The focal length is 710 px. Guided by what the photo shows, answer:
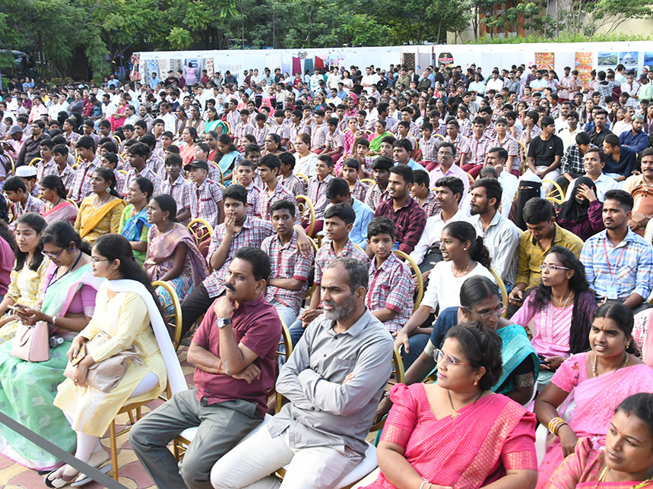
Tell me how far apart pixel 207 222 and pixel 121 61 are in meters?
27.2

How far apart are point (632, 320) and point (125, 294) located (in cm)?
229

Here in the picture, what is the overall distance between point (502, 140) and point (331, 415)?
22.4 feet

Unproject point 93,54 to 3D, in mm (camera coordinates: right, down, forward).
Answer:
(-9301, -7621, 28591)

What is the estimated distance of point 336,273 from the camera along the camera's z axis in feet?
9.70

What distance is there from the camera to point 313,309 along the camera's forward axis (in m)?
4.10

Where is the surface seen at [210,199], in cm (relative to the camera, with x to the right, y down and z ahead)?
(-106, -42, 655)

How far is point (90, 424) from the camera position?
3403 mm

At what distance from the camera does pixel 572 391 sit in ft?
9.24

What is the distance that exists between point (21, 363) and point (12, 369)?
0.18 feet

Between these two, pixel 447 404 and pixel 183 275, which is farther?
pixel 183 275

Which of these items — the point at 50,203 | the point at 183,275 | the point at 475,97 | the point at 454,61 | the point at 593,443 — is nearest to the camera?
the point at 593,443

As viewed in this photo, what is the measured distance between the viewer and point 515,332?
9.66 feet

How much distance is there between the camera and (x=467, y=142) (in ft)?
29.7

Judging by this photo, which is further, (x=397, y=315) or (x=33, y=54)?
(x=33, y=54)

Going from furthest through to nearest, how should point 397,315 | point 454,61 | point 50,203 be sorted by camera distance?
1. point 454,61
2. point 50,203
3. point 397,315

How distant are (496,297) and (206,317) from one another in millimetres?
1317

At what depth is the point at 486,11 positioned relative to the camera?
3142 centimetres

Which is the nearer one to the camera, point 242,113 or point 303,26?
point 242,113

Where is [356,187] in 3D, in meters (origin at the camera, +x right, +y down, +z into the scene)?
(0.30, -0.55, 6.83)

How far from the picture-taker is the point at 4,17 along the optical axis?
24.9 m

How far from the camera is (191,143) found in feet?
32.9

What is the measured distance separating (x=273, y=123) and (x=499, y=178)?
7.85 meters
